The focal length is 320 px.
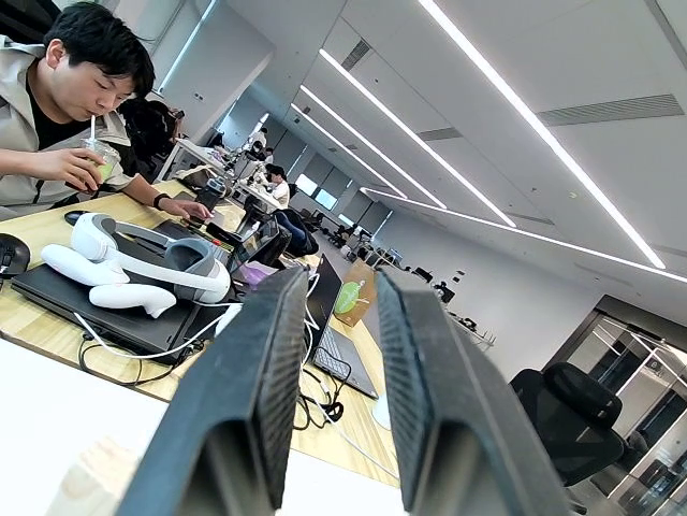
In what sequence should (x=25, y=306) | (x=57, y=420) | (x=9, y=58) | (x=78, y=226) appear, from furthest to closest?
1. (x=9, y=58)
2. (x=78, y=226)
3. (x=25, y=306)
4. (x=57, y=420)

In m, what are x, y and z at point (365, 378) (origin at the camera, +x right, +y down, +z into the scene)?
(0.074, 0.349, 1.004)

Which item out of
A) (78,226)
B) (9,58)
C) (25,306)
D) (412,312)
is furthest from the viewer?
(9,58)

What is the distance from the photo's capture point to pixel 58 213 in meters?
0.766

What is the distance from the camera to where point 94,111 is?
82.6 centimetres

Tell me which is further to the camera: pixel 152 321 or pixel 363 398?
pixel 363 398

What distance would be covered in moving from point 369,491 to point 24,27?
4.756 ft

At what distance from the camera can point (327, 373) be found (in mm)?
893

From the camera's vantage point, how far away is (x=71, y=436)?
1.190 feet

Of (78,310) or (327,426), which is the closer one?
(78,310)

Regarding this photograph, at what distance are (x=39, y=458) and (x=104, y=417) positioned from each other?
0.085 m

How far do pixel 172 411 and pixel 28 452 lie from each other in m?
0.426

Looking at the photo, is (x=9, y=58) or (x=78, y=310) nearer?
(x=78, y=310)

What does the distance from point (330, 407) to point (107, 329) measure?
0.464 meters

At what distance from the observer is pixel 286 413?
70mm

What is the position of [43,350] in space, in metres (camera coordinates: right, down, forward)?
(-0.407, 0.117, 0.443)

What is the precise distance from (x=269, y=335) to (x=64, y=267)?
0.650 meters

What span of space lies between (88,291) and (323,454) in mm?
502

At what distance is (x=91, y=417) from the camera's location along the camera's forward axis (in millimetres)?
397

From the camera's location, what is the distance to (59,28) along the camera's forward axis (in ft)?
2.445

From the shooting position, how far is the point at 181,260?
751 mm

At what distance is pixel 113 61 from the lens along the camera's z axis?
2.546 feet

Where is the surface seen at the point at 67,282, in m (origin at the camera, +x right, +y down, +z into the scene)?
(-0.459, 0.028, 0.545)
